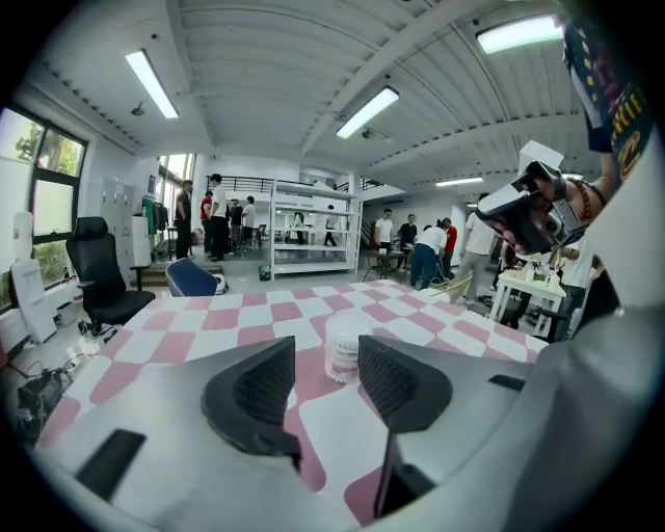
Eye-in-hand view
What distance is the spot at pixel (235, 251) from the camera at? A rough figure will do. 165 in from the camera.
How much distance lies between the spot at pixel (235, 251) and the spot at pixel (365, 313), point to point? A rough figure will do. Approximately 190 in.
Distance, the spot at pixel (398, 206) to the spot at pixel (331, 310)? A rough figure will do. About 267 in.
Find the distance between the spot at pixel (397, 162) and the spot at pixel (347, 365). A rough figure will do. That's roughly 170 in.
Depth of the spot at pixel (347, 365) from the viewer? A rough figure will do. About 6 in.
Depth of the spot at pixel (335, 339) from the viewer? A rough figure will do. That's 6 in.
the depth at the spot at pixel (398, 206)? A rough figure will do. The depth is 237 in.
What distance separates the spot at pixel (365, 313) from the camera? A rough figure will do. 14 in, roughly.
